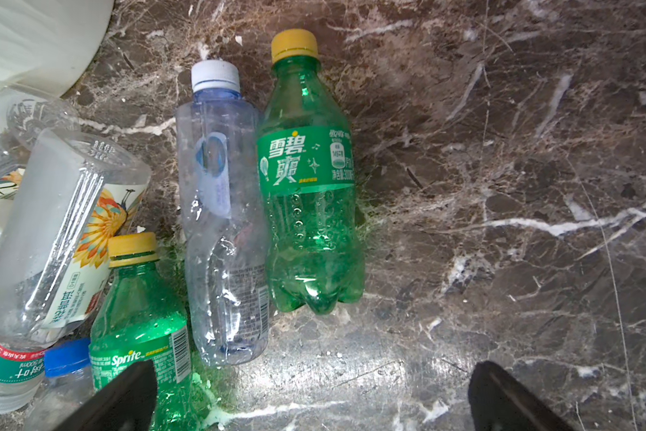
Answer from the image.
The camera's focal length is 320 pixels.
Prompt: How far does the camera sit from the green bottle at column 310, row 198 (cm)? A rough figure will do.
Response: 18 cm

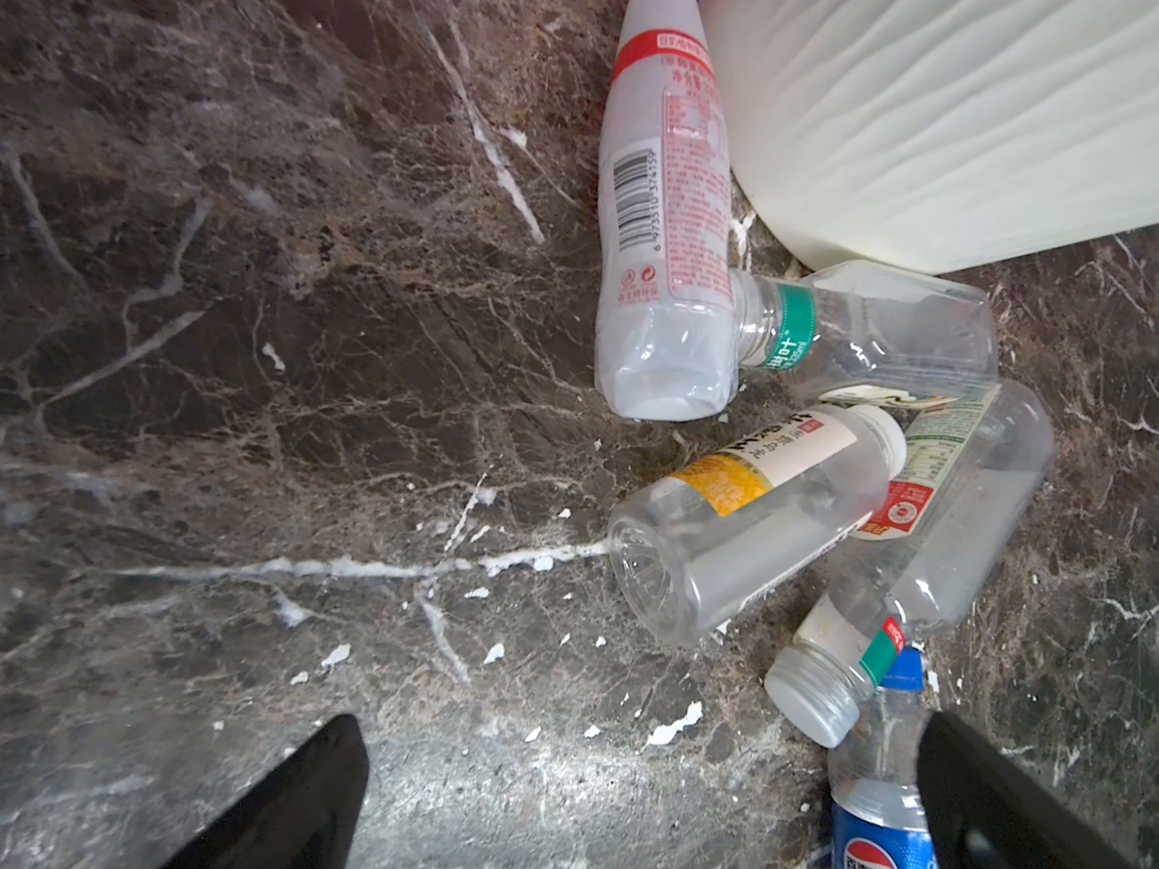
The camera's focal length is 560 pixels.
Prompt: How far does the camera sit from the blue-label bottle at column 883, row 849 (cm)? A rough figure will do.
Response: 25 cm

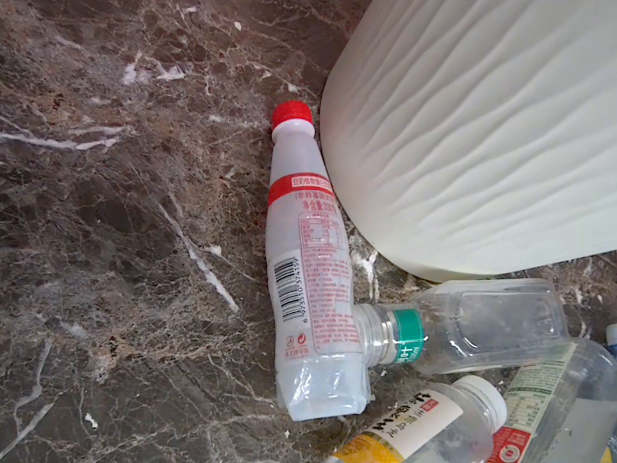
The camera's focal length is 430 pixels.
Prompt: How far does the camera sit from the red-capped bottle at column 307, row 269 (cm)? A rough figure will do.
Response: 26 cm

